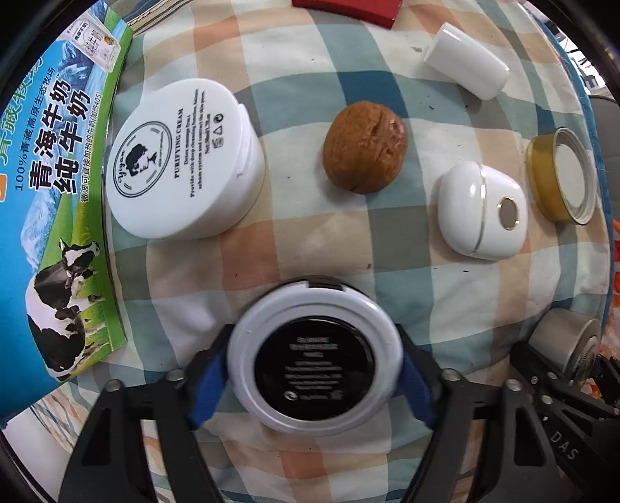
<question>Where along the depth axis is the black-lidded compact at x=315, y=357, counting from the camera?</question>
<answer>89 mm</answer>
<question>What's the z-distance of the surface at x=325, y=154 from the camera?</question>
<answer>92 mm</answer>
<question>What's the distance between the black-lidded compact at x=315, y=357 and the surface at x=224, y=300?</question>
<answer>52 mm</answer>
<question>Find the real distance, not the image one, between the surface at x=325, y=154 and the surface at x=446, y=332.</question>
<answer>107 mm</answer>
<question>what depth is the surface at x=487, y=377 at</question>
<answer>111 mm</answer>
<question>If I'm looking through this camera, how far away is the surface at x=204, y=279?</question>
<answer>109 mm</answer>
